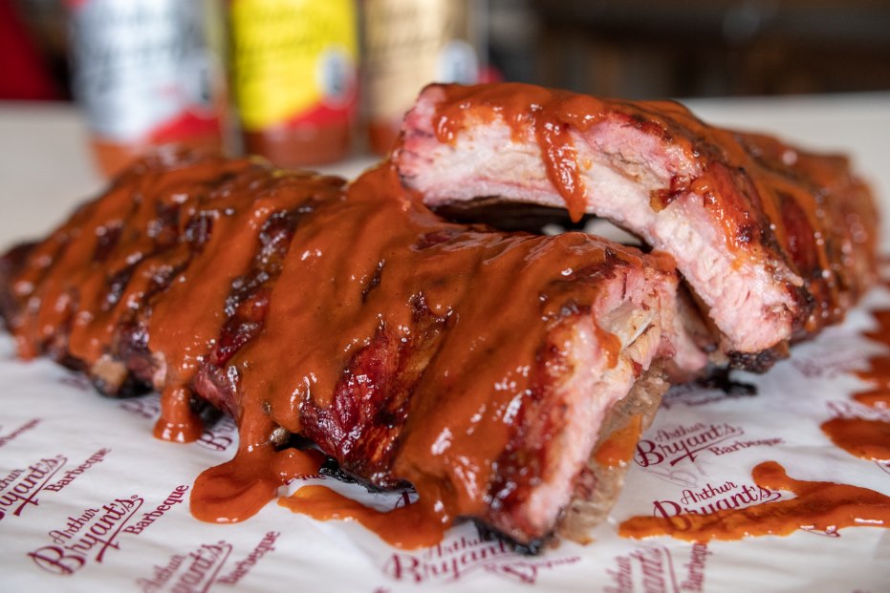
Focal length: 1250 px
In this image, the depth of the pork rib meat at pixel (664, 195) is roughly 32.7 cm.
